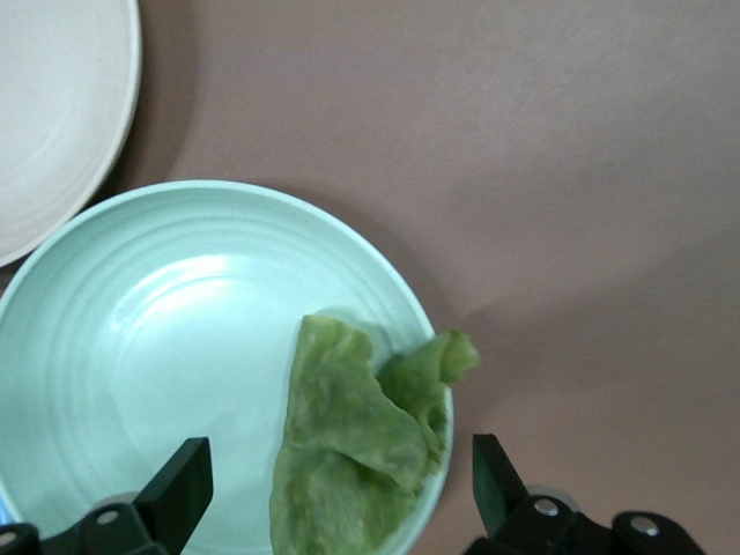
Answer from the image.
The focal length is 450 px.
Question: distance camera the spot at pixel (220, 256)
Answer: 19.6 centimeters

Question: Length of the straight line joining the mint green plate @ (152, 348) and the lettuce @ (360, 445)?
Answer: 10.8 centimeters

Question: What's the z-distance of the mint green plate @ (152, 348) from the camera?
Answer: 20.5 centimeters

